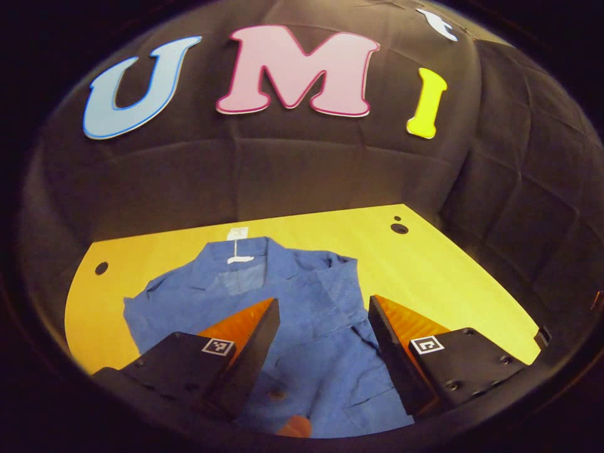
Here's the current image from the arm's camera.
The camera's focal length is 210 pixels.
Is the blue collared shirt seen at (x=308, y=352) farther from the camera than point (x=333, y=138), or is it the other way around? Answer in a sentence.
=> Out of the blue collared shirt seen at (x=308, y=352) and point (x=333, y=138), the one further from the camera is point (x=333, y=138).
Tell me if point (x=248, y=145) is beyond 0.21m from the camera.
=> yes
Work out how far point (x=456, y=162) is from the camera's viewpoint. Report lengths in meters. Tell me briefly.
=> Point (x=456, y=162) is at a depth of 0.63m.
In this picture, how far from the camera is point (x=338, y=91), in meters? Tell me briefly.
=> Point (x=338, y=91) lies at roughly 0.35m from the camera.
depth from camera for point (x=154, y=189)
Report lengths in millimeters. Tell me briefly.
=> In camera coordinates, point (x=154, y=189) has a depth of 399mm.
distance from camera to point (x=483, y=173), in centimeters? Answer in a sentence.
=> From where the picture was taken, point (x=483, y=173) is about 58cm away.
